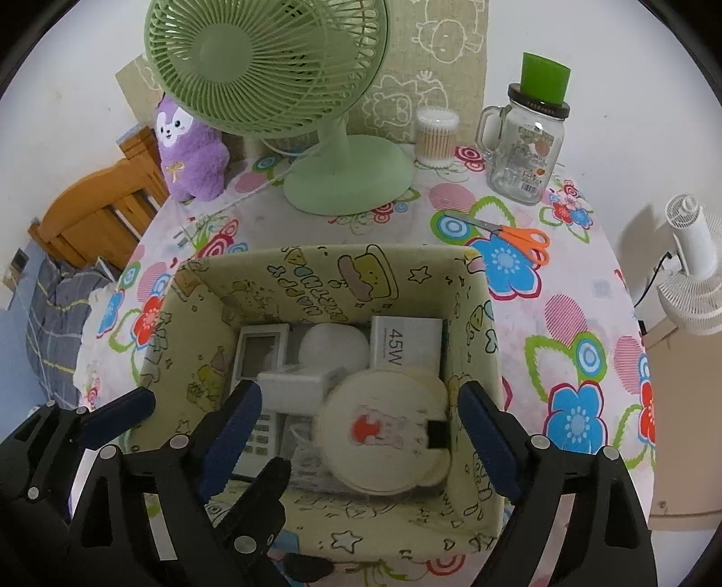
camera range to the yellow cartoon-print box near (x=316, y=280): 172 millimetres.
3D dist the round cream disc near (x=384, y=434) to the spot at (x=471, y=389): 62 millimetres.
spatial distance the soft flowered tablecloth near (x=564, y=325) to the yellow cartoon-print box near (x=316, y=280): 226 millimetres.
